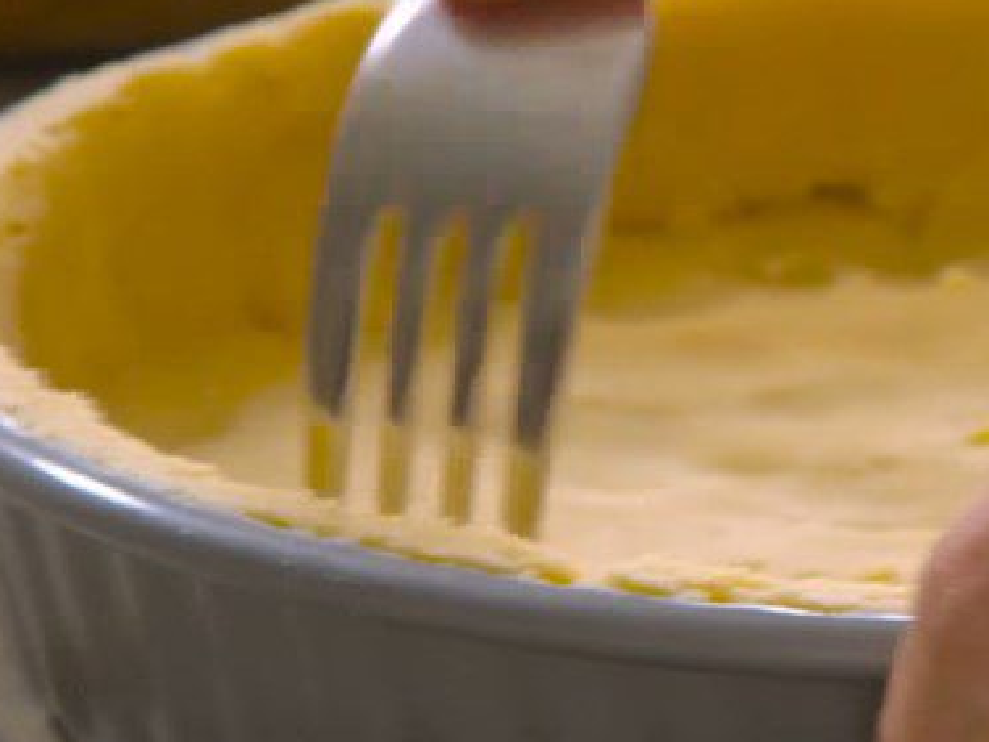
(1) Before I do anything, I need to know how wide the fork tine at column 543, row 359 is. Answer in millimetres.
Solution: 4 millimeters
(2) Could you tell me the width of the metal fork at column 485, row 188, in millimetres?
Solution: 23 millimeters
